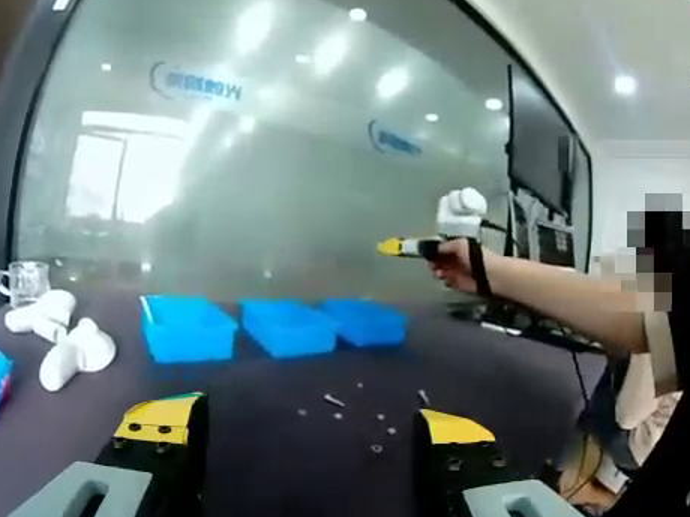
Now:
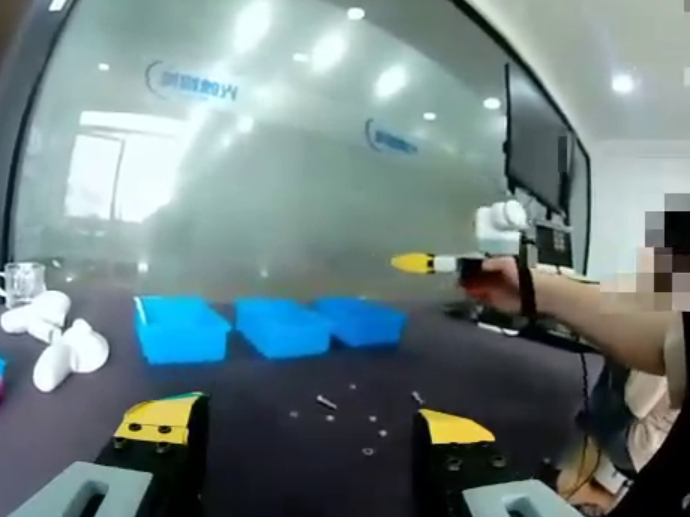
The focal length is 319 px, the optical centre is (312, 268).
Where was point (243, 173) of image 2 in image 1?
[247, 173]
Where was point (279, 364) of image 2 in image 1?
[285, 363]
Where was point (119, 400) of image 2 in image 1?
[124, 400]
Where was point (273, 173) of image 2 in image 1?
[277, 173]
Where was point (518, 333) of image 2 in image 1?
[521, 333]
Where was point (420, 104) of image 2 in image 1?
[423, 105]
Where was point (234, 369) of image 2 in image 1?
[240, 368]
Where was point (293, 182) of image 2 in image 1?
[296, 182]
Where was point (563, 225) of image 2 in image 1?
[565, 226]
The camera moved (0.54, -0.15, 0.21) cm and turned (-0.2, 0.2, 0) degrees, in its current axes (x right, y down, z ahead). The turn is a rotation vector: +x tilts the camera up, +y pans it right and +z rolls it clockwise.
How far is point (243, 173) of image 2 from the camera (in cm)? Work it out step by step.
Same point in image 1: (247, 173)
Lens distortion: small
Corrected for the turn = (247, 173) rotated by (0.2, -0.2, 0) degrees = (246, 172)
Parallax in x = 246 - 243 = 3 px, too small to triangulate
Depth by eye ~ 74.3 cm
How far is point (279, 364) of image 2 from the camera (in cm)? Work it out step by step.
Same point in image 1: (285, 363)
Lens distortion: small
Corrected for the turn = (285, 363) rotated by (0.2, -0.2, 0) degrees = (284, 362)
Parallax in x = 284 - 279 = 5 px, too small to triangulate
Depth by eye ~ 42.8 cm
